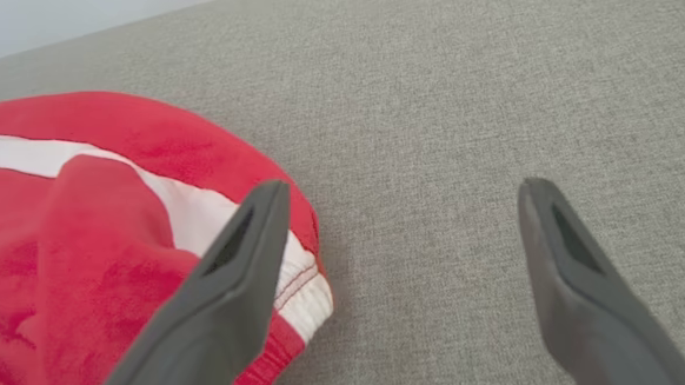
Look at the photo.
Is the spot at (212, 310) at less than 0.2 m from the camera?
yep
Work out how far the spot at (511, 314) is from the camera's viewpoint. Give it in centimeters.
18.8 cm from the camera.
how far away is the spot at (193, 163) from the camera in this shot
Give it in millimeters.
Its depth is about 236 mm.
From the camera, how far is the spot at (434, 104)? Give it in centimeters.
Its depth is about 26.0 cm.
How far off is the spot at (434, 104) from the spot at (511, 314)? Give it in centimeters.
Roughly 10.9 cm.
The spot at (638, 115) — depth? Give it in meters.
It's roughly 0.219 m from the lens.
